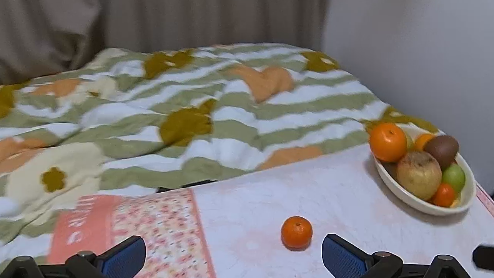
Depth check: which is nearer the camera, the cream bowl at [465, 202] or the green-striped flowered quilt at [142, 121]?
cream bowl
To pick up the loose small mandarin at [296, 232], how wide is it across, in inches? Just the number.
1.4
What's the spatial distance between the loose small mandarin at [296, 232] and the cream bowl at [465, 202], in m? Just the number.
0.287
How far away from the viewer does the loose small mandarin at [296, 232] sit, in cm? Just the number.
30.3
